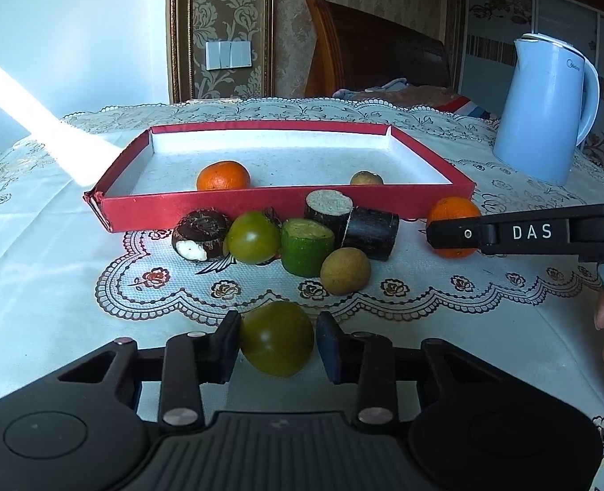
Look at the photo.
The light blue kettle at (545, 107): how much farther than the green tomato at (276, 338)? I need it in centimetres. Write numbers in words. Twenty-five centimetres
The tray at (283, 205): how much farther than the brown round fruit at (345, 270)? I need it in centimetres. Write numbers in words. Five centimetres
The surface at (442, 13): how much farther than the wooden chair at (371, 58)? I need it in centimetres. Write numbers in words. Seventy-two centimetres
From where this photo was taken, how far away is the surface at (454, 153)? I need it in centimetres. Write numbers in words. Forty-five centimetres
For this image, is the camera closer to the surface at (451, 16) or not, when compared with the surface at (478, 345)? Write 1 for yes and 0 for no. 0
If you measured from the camera, would the surface at (291, 174) or the surface at (335, 68) be closer? The surface at (291, 174)
Camera-to-surface at (336, 13) range? I need it in centimetres. Write numbers in words. One hundred fifteen centimetres
